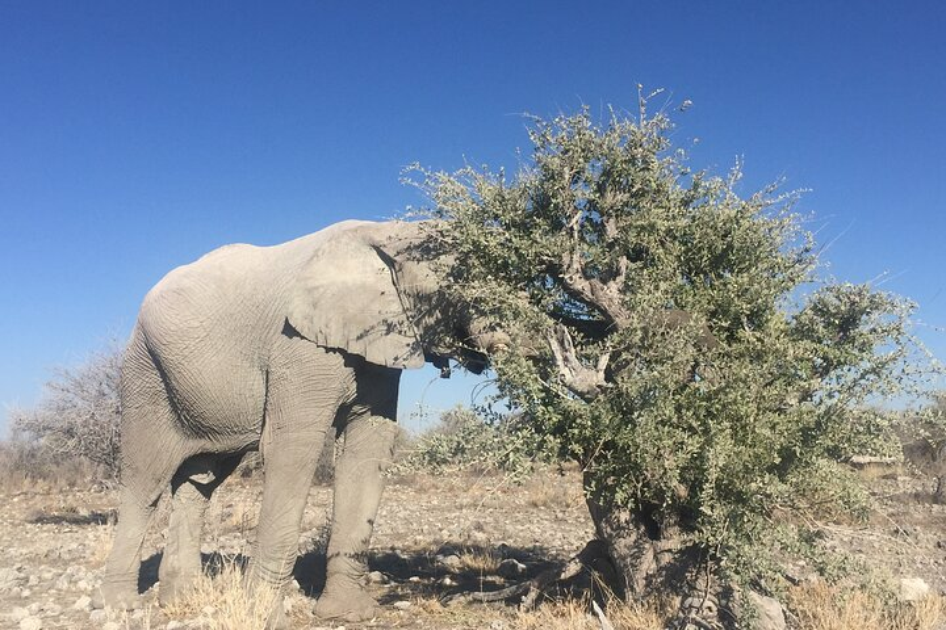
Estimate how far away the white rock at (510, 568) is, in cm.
985.9
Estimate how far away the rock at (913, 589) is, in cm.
719.5
